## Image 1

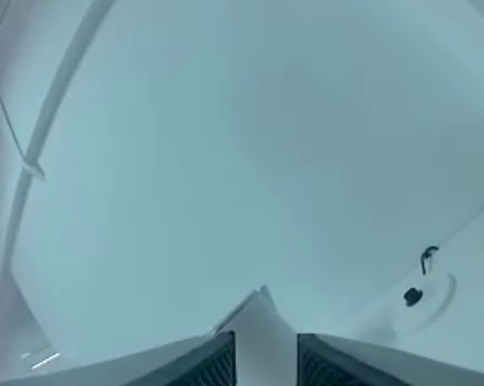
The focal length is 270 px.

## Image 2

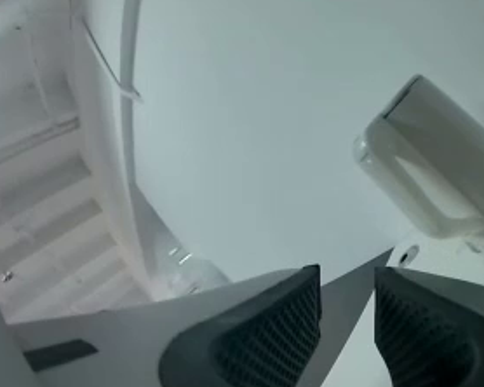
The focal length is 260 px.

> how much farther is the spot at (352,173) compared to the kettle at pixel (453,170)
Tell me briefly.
Around 0.388m deeper.
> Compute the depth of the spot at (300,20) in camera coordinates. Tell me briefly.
Close to 0.497m.
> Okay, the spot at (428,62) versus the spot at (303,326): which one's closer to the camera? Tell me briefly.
The spot at (303,326) is closer.
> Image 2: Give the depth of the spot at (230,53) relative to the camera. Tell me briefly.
Around 0.716m.
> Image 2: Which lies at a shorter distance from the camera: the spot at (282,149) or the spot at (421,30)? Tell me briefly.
The spot at (421,30), I think.
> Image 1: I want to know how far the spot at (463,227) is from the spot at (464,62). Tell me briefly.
approx 0.367m
